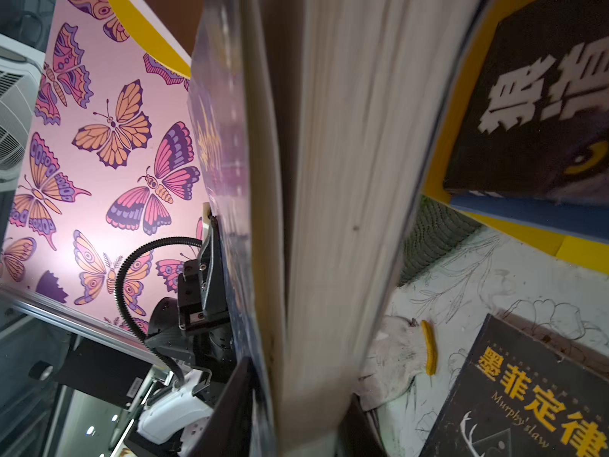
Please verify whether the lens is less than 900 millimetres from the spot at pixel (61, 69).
yes

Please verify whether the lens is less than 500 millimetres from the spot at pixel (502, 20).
yes

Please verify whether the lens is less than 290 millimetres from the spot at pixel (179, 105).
no

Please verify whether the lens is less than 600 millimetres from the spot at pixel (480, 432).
yes

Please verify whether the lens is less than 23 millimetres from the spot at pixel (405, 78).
no

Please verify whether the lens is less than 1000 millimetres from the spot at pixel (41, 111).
yes

